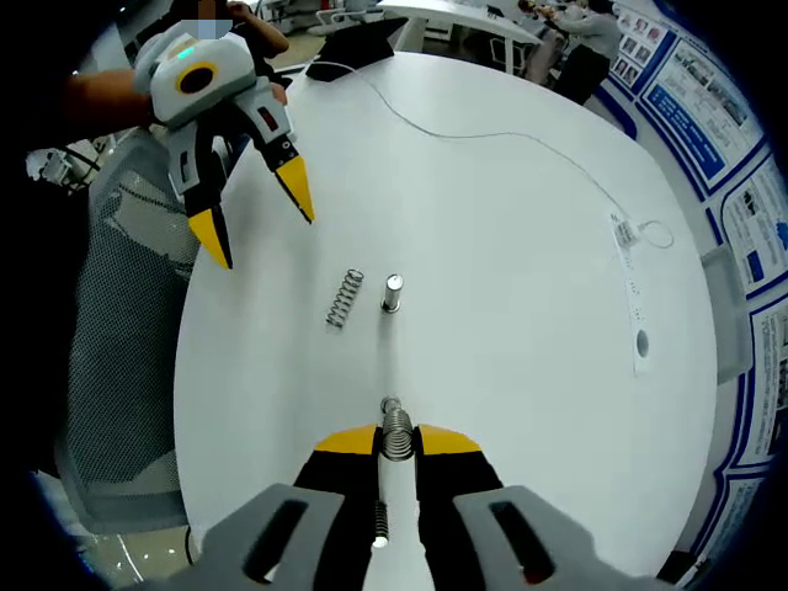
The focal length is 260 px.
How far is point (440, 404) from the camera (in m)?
0.213
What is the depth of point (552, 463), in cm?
20.2
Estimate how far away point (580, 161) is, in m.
0.341
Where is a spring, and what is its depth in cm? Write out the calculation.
Pixel: (351, 283)
Edge pixels: (333, 325), (357, 270)
Apparent span = √((357 - 333)² + (325 - 270)²) = 60 px
True span ≈ 5.5 cm
Depth = focal length · true span / apparent span = 260 · 5.5 / 60 = 23.8 cm
